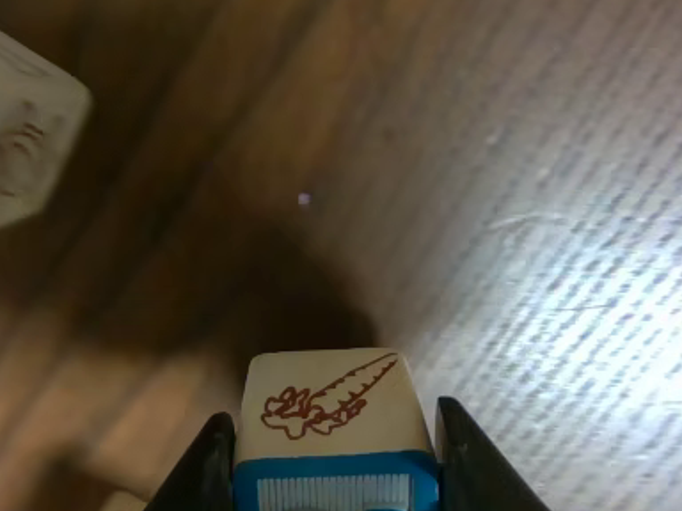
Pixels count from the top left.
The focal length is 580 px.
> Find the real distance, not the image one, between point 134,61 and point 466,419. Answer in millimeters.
About 86 millimeters.
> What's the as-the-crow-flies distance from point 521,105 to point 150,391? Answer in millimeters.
About 97 millimeters.
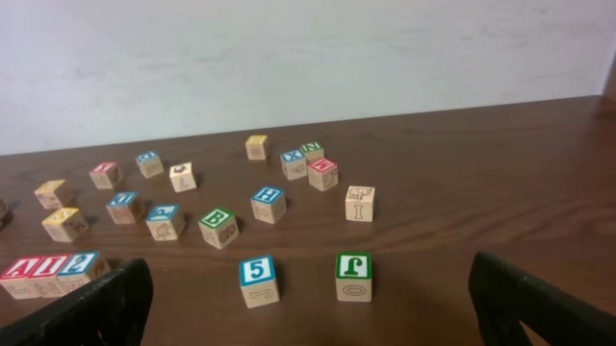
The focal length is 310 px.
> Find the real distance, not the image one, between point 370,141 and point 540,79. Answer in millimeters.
About 379 millimeters.
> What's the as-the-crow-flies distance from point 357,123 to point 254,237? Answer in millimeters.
About 339 millimeters.
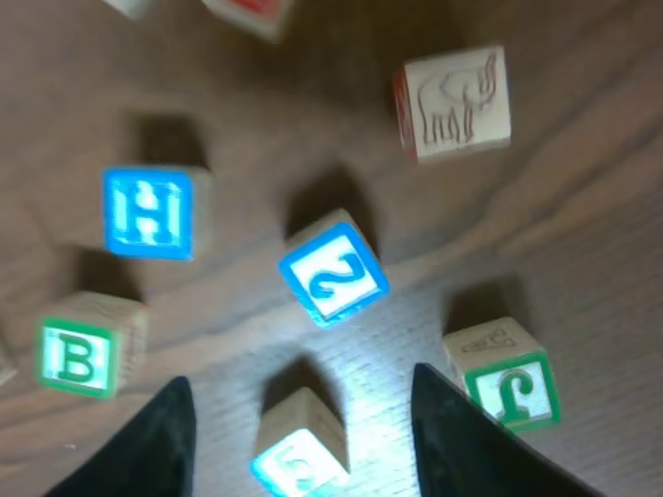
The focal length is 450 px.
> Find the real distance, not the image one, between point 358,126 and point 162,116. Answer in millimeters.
About 79 millimeters.
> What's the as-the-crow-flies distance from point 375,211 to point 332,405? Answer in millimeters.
About 89 millimeters.
